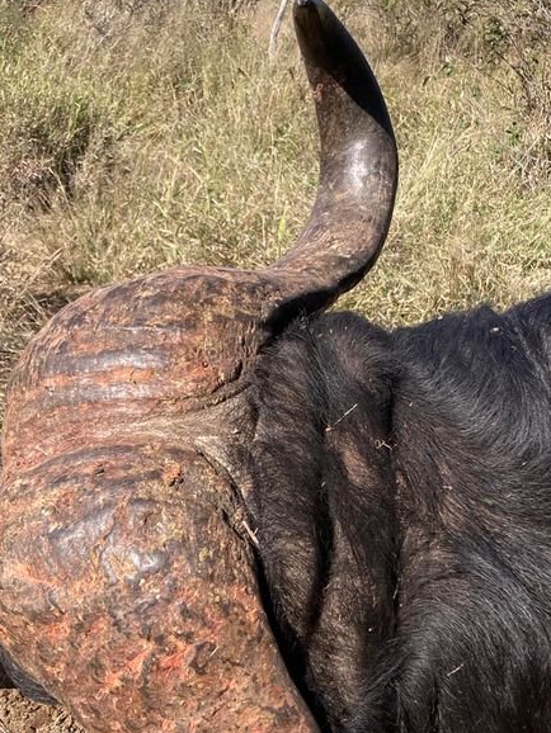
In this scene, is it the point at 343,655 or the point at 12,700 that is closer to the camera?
the point at 343,655

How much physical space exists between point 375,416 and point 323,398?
0.12 meters

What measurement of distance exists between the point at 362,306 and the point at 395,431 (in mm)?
3020

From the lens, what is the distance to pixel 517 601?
203 cm

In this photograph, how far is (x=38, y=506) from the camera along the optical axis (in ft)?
6.08

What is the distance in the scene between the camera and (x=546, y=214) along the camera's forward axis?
6022 mm

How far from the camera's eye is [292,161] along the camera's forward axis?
6.87m

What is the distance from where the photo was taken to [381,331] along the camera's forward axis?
2438 millimetres

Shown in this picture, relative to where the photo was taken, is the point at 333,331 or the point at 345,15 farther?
the point at 345,15

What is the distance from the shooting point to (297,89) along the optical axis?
8.36 m

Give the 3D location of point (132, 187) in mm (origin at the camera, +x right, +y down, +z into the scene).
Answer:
(-815, -1019, 6508)

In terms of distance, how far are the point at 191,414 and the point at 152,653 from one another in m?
0.46

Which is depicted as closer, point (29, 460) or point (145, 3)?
point (29, 460)

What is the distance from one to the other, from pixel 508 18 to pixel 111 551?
25.1 feet

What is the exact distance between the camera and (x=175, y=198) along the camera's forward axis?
6.19 m

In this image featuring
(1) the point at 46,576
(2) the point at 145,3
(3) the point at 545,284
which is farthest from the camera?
(2) the point at 145,3

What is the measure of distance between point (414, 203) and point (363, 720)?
430 cm

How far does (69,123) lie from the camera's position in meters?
7.21

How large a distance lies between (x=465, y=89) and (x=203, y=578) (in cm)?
741

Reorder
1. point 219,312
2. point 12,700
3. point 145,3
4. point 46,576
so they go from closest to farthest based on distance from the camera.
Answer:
1. point 46,576
2. point 219,312
3. point 12,700
4. point 145,3

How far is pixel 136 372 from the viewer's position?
2022 millimetres

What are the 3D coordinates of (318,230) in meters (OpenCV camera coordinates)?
(0.10, -0.32, 2.70)

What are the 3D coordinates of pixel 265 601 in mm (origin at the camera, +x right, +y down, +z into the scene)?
(-17, 404, 1859)
